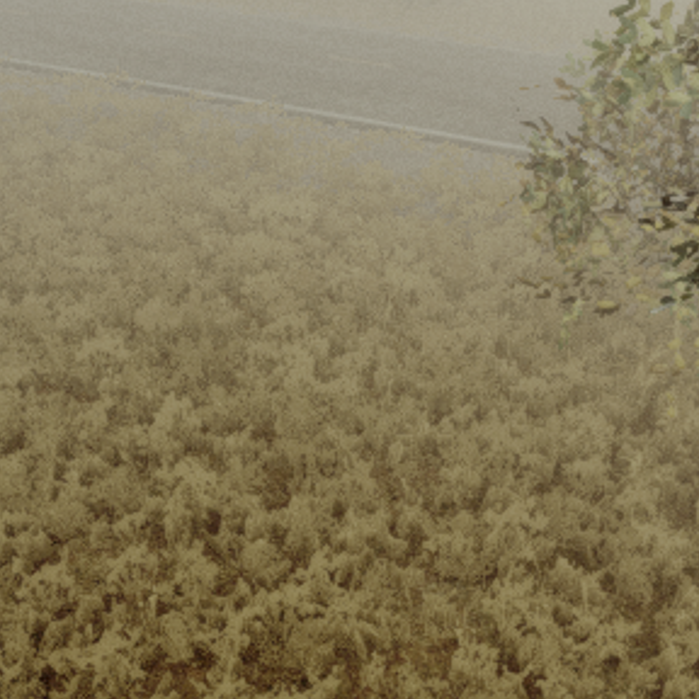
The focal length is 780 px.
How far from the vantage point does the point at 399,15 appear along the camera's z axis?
25.6 metres

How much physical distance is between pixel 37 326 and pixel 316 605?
557 centimetres

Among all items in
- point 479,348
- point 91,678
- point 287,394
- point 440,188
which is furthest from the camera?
point 440,188

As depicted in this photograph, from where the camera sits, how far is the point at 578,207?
316 inches

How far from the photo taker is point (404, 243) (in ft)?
41.7

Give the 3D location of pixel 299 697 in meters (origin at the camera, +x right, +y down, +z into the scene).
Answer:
(-0.37, 2.61, 5.77)

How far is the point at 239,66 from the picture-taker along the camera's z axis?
770 inches

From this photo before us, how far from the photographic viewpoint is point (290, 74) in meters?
19.1

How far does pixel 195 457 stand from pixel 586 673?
4322mm

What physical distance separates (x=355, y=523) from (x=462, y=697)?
1.80m

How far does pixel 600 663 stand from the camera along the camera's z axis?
6.69m

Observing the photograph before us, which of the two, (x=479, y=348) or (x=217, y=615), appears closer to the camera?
(x=217, y=615)

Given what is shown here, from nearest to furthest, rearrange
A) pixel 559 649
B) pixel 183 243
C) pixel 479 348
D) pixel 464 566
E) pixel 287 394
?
pixel 559 649 < pixel 464 566 < pixel 287 394 < pixel 479 348 < pixel 183 243

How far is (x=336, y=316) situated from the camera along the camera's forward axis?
1041 centimetres

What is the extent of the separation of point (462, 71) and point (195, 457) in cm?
1459

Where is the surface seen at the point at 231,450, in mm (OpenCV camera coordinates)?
(-1278, 1099, 8434)

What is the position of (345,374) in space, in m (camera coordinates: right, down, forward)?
(-0.04, 0.32, 9.54)

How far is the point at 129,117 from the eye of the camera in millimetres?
16442

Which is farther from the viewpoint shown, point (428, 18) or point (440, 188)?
point (428, 18)

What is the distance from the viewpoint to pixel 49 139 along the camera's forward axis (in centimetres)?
1495

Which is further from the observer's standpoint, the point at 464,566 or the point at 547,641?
the point at 464,566

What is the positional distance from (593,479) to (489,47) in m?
16.9

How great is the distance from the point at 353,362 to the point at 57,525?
409cm
